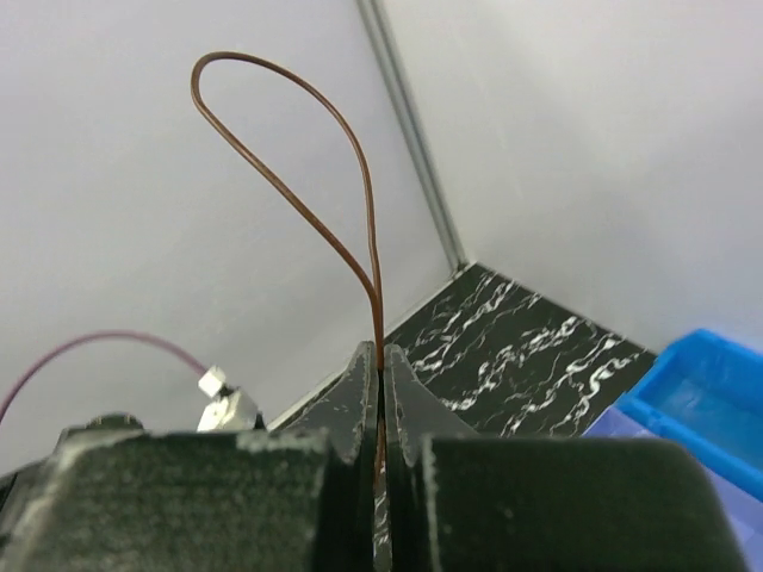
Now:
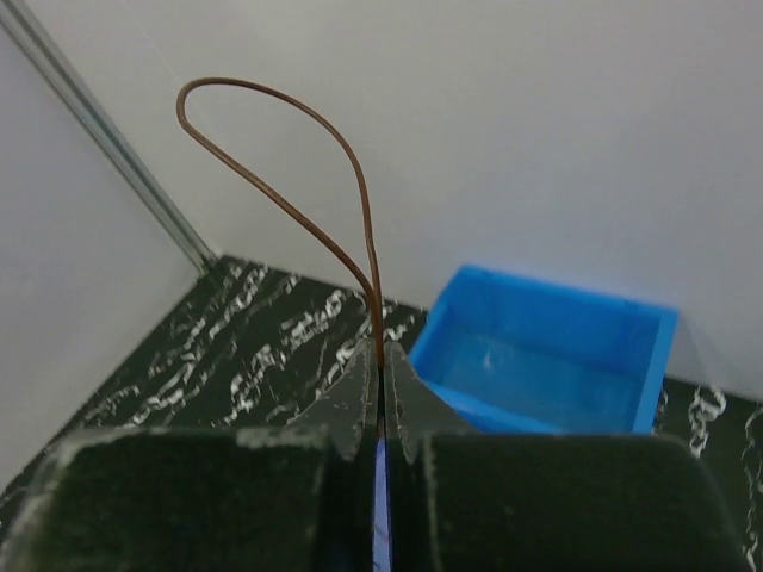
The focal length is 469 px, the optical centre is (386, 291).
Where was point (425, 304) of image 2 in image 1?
[651, 348]
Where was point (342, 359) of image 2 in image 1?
[571, 372]
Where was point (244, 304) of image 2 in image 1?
[492, 308]
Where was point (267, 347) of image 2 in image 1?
[510, 346]
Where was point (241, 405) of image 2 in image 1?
[486, 385]
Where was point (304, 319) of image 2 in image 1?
[543, 333]
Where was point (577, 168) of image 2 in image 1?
out of view
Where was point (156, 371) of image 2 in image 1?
[421, 342]
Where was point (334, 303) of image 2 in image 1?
[568, 326]
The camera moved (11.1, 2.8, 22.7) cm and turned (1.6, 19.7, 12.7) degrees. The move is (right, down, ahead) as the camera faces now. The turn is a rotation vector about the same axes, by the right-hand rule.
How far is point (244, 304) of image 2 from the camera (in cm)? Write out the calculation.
Same point in image 1: (492, 308)
Lens distortion: small
With the camera's turn undone = (492, 308) rotated by (-1.6, -19.7, -12.7) degrees = (333, 315)
Shift in x = 333 - 244 = 89 px
Pixels from centre = 333 - 386 = -53 px
Depth = (focal length * move right - pixels from centre * move ahead) / shift = (469 * 11.1 - (-53) * 22.7) / 89 = (5205.9 - (-1203.1)) / 89 = 6409 / 89 = 72.0 cm
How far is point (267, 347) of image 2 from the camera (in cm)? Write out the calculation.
Same point in image 1: (510, 346)
Lens distortion: small
With the camera's turn undone = (510, 346) rotated by (-1.6, -19.7, -12.7) degrees = (357, 347)
Shift in x = 357 - 267 = 90 px
Pixels from centre = 357 - 386 = -29 px
Depth = (focal length * move right - pixels from centre * move ahead) / shift = (469 * 11.1 - (-29) * 22.7) / 90 = (5205.9 - (-658.3)) / 90 = 5864.2 / 90 = 65.2 cm
